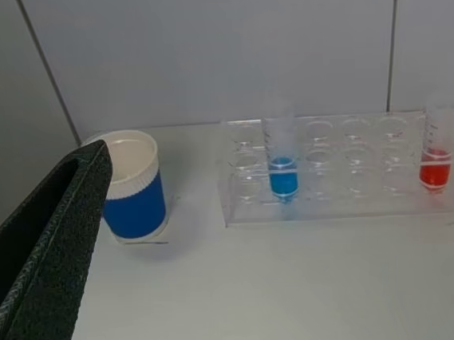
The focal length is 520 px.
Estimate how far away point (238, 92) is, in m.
0.635
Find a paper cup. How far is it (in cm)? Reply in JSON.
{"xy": [135, 199], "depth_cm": 47.1}
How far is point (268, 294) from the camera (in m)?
0.455
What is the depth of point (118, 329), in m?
0.444
